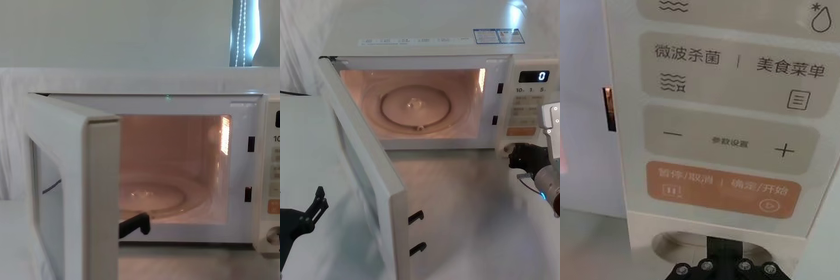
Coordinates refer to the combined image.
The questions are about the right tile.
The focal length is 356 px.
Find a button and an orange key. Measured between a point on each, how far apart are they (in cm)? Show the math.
Button: pixel (688, 248), depth ~ 17.4 cm
Orange key: pixel (722, 191), depth ~ 13.7 cm
Offset in the image plane ~ 4.0 cm
Depth offset = 17.4 - 13.7 = 3.7 cm
Total distance = sqrt(offset in the image plane**2 + depth offset**2) = sqrt(4.0**2 + 3.7**2) = 5.4 cm
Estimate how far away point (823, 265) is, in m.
0.210
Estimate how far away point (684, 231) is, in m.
0.158
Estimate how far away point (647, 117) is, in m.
0.120
